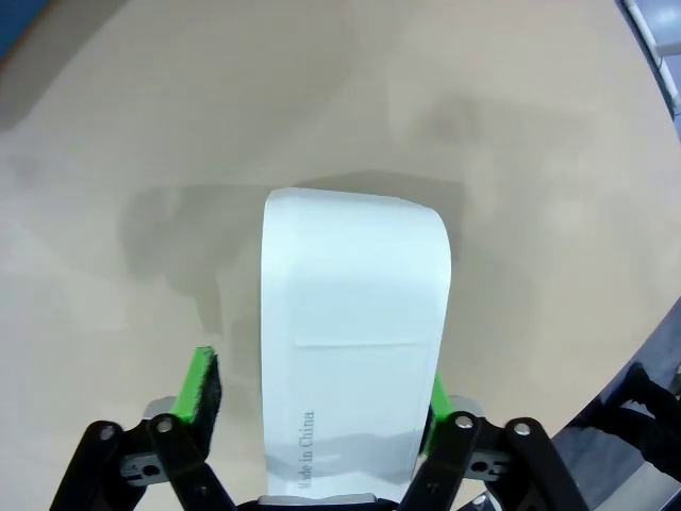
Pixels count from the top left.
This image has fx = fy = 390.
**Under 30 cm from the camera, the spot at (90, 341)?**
yes

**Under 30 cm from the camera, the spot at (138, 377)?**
yes

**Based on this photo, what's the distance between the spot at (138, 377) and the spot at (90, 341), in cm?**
about 3.9 cm

